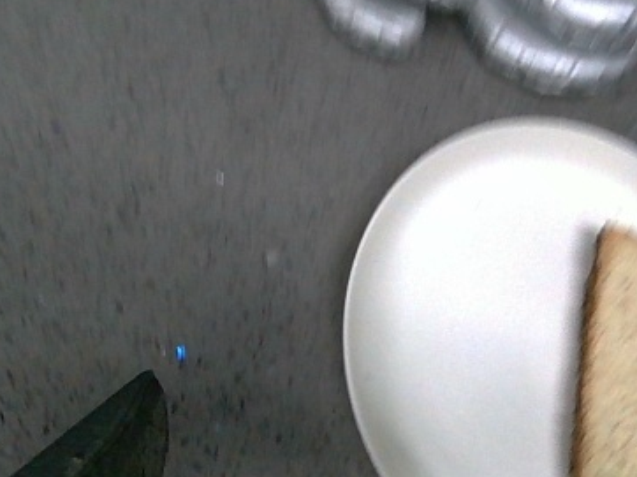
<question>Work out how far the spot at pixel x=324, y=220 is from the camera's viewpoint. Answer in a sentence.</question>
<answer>The spot at pixel x=324, y=220 appears at a camera distance of 27.8 cm.</answer>
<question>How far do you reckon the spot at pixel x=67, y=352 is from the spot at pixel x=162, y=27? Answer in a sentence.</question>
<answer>Measured point to point, the spot at pixel x=67, y=352 and the spot at pixel x=162, y=27 are 13.5 cm apart.</answer>
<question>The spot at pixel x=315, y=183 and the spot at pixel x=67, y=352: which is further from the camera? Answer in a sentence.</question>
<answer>Out of the spot at pixel x=315, y=183 and the spot at pixel x=67, y=352, the one further from the camera is the spot at pixel x=315, y=183.</answer>
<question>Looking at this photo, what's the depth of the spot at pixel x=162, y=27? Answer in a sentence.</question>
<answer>The distance from the camera to the spot at pixel x=162, y=27 is 29.3 cm.</answer>
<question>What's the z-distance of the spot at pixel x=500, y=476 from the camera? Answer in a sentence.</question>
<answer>The distance from the camera to the spot at pixel x=500, y=476 is 25.5 cm.</answer>
